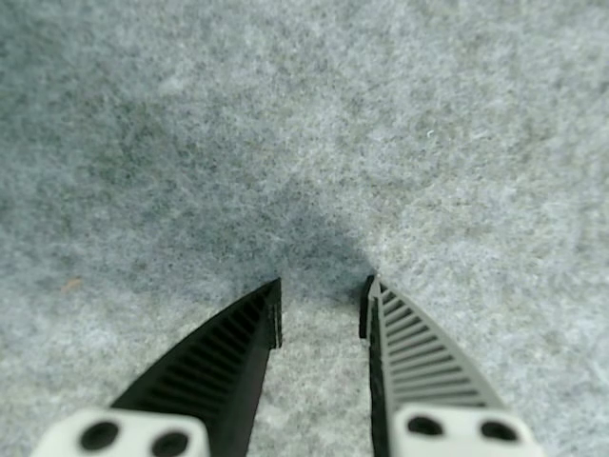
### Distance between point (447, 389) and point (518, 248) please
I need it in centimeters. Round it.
6 cm

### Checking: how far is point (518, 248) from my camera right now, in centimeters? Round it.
12 cm

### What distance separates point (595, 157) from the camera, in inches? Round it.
5 in

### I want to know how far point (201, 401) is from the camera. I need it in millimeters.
85 mm

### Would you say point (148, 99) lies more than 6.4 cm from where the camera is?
yes

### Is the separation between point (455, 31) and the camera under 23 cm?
yes

